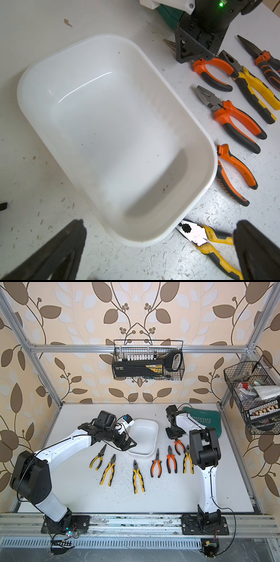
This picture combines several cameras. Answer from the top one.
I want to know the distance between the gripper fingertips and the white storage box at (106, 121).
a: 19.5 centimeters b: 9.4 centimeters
a
